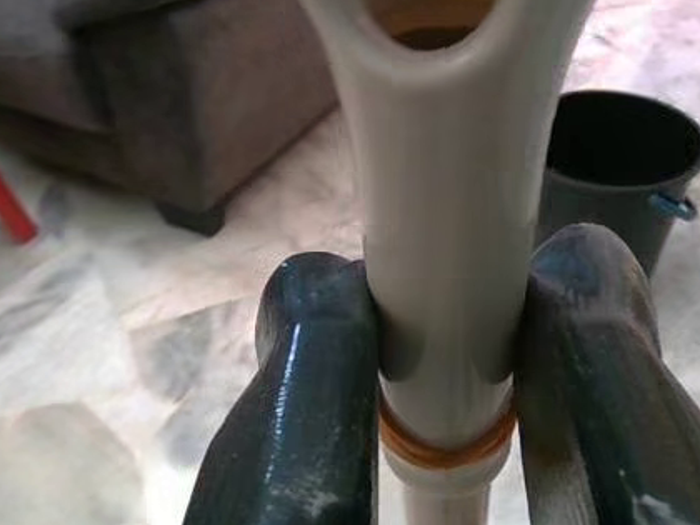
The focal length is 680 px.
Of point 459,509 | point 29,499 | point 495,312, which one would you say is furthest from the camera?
point 29,499

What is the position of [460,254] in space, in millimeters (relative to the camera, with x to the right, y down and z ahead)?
(12, -1, 74)

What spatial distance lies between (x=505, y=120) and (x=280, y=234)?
126.3 centimetres

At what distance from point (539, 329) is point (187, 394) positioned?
103.3 cm

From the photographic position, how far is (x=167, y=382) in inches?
42.48

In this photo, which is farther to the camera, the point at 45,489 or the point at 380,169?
the point at 45,489

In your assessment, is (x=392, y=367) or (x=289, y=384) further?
(x=392, y=367)

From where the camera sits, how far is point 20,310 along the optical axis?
123.5 cm

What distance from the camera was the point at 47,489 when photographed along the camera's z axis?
3.180 ft

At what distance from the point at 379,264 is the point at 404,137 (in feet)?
0.070

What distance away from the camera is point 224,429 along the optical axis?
2.63 inches

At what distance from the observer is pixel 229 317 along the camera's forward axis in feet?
3.832

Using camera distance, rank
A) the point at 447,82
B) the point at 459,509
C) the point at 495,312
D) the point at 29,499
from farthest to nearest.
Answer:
the point at 29,499 → the point at 459,509 → the point at 495,312 → the point at 447,82

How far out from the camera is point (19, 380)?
1116 mm

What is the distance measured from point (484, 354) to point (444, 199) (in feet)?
0.092

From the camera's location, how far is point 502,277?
0.079 meters

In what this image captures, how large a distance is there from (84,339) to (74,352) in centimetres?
2.9

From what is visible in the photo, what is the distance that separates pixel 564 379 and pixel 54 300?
1.296 metres

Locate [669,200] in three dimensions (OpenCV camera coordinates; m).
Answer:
(0.425, -0.083, 0.883)

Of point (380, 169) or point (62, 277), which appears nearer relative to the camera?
point (380, 169)

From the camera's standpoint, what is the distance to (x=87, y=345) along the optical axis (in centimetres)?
115.5

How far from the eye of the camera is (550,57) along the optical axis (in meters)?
0.062

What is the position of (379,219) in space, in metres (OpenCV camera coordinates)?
(0.003, -0.005, 0.076)
